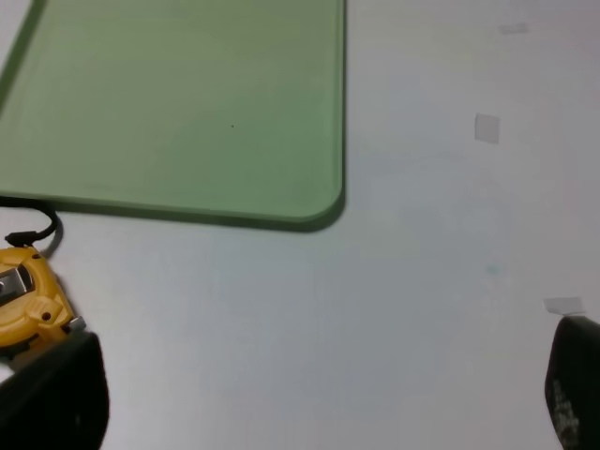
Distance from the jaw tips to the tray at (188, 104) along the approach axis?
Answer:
Something like 36.4cm.
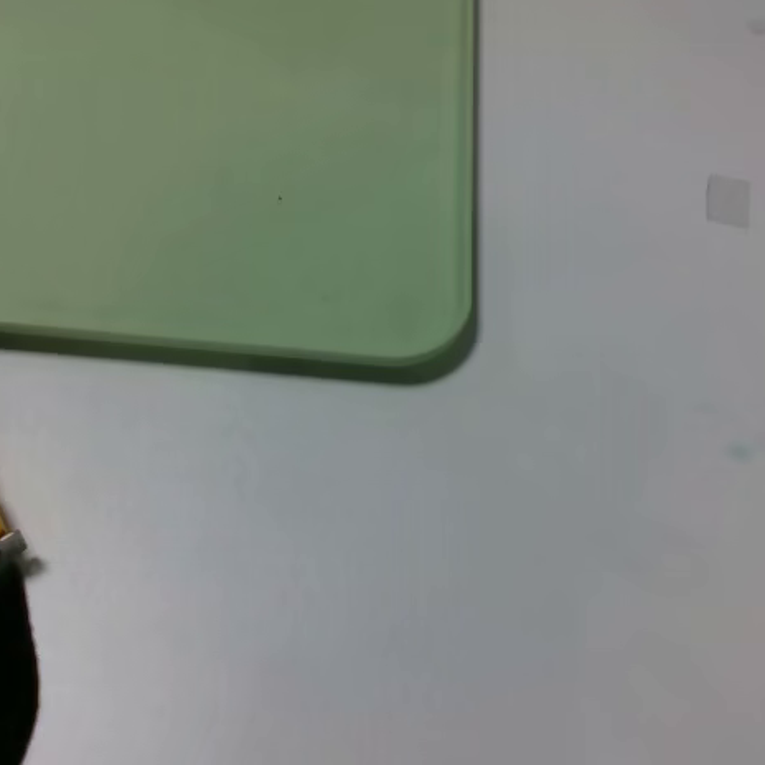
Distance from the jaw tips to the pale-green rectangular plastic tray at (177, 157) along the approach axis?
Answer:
Something like 36.7cm.
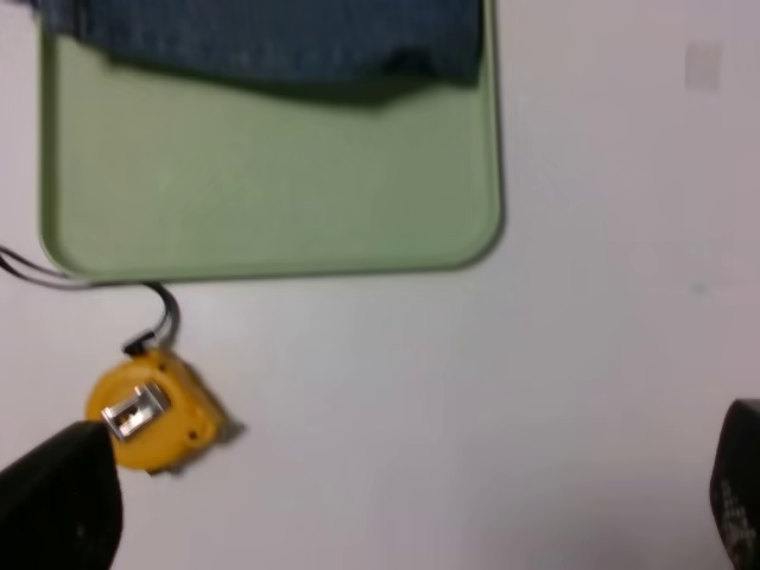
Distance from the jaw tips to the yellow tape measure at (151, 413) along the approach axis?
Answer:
Something like 23.1cm.
